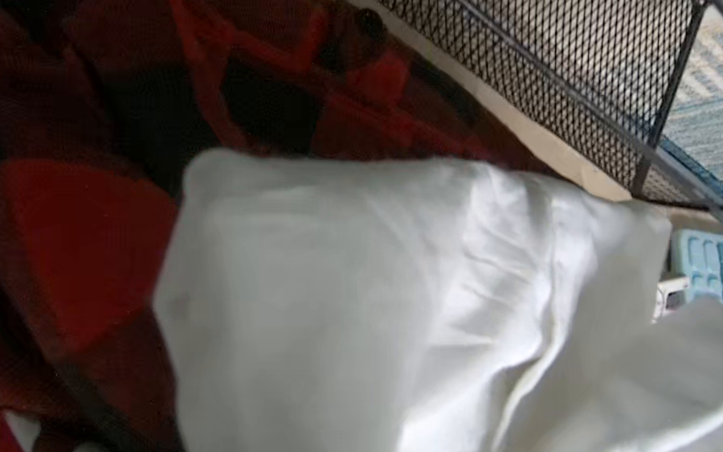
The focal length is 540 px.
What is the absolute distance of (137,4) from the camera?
0.15 metres

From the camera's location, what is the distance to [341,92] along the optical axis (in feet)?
0.65

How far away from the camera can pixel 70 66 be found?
0.484 ft

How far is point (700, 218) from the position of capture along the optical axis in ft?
1.60

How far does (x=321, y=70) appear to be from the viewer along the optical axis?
0.645ft

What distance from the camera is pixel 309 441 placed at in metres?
0.08

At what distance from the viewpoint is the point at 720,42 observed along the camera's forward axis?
0.35 metres

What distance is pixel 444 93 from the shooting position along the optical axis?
0.22 meters
